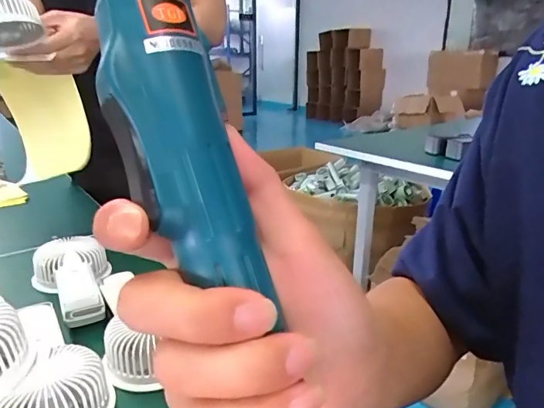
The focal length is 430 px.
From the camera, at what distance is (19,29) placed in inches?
20.66

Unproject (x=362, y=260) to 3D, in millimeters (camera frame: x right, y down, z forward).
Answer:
(302, 191, 1438)

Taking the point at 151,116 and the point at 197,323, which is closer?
the point at 197,323

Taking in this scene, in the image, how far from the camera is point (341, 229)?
5.622 ft

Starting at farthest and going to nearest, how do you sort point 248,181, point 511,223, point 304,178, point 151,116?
point 304,178
point 511,223
point 248,181
point 151,116

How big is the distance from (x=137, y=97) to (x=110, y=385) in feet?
0.975

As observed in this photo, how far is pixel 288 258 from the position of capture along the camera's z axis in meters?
0.173

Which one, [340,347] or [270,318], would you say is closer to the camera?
[270,318]

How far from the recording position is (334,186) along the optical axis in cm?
204.0

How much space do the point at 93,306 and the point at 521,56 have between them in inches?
16.96

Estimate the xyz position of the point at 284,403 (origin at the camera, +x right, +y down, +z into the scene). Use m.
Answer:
(0.004, 0.065, 0.140)

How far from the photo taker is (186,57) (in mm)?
161

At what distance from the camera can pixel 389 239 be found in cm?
167.0

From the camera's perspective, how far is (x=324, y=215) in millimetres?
1668

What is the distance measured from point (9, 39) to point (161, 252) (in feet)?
1.757

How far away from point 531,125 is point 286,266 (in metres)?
0.196

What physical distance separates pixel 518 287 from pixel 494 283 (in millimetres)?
23

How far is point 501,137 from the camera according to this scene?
28.5 centimetres

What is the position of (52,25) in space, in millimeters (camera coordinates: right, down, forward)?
(-318, -259, 623)

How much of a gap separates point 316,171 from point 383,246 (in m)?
0.577

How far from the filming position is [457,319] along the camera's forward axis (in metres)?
0.341

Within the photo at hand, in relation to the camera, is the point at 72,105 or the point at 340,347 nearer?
the point at 340,347

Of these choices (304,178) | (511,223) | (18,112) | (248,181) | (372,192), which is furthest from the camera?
(304,178)
